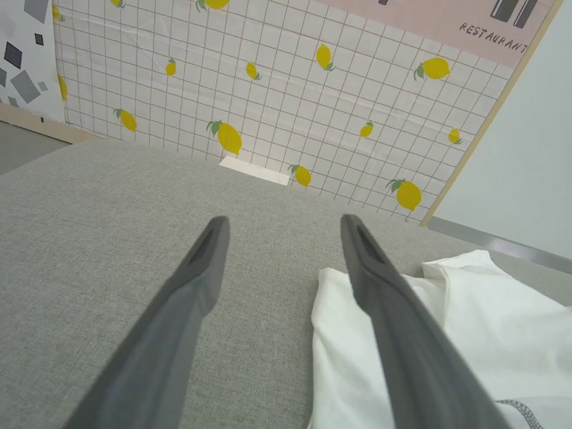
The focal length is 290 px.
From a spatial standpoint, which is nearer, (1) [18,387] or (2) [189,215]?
(1) [18,387]

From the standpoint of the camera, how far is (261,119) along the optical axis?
861 millimetres

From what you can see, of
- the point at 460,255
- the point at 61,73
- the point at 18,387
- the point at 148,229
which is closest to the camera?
the point at 18,387

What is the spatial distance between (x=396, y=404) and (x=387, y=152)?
0.88 m

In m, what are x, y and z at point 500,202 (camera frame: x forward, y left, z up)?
(1.109, -0.803, 0.045)

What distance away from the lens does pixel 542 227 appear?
3.739 feet

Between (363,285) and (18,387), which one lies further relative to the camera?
(18,387)

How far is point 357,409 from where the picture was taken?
7.45 inches

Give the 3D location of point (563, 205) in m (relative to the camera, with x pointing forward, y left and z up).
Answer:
(1.083, -1.031, 0.034)

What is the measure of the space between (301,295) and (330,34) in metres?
0.71

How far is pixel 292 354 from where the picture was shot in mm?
207

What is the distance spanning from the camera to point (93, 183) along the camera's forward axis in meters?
0.31

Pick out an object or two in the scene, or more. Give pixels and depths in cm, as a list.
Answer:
- lemon-patterned grid panel [263,89]: 81.4 cm

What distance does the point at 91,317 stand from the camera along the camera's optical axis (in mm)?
189

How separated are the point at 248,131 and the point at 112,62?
45.1 centimetres

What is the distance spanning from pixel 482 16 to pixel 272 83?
0.53 meters

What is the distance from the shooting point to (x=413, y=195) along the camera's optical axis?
0.93 metres

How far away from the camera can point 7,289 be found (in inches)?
7.35
